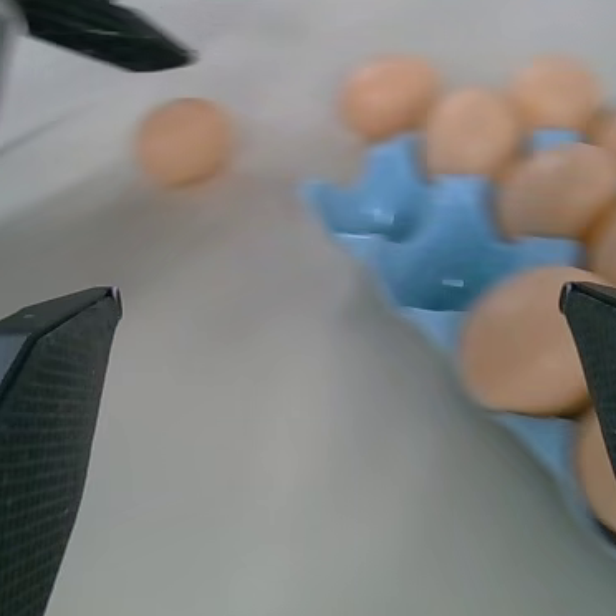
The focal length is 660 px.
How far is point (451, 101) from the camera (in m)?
0.28
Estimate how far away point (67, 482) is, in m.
0.08
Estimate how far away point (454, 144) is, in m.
0.27
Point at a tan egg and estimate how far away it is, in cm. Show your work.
Position in the image: (522, 368)
Edge pixels: (519, 413), (537, 270)
Size in pixels = √((537 - 519)² + (413 - 270)²) = 144 px
Actual size ≈ 4.2 cm
Depth = focal length · actual size / size in pixels = 660 · 4.2 / 144 = 19.2 cm
